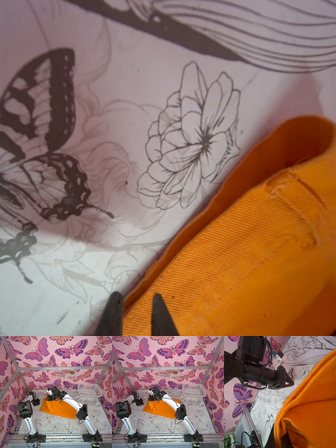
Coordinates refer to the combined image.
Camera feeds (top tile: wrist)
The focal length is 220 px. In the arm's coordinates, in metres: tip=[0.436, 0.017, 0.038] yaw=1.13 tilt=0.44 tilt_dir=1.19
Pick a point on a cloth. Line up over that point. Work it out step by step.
Cloth: at (258, 260)
Where the gripper would land: (119, 266)
Offset right in the picture ≈ 0.077 m
Offset up in the picture ≈ -0.008 m, after correcting for the viewing angle (in raw pixels, the point is above the landing spot)
Picture right, in the arm's axes = (cos(yaw), sin(yaw)) = (cos(1.13), sin(1.13)) = (0.427, 0.904)
Picture up, in the arm's axes = (-sin(yaw), cos(yaw)) = (-0.904, 0.427)
Move = offset right × picture right + offset up × picture up = 0.077 × (0.427, 0.904) + (-0.008) × (-0.904, 0.427) = (0.040, 0.066) m
Target = tip + move = (0.436, 0.017) + (0.040, 0.066) = (0.476, 0.083) m
Length of the move = √(0.040² + 0.066²) = 0.077 m
Already lined up (within 0.02 m)? 0.077 ≥ 0.02, so no
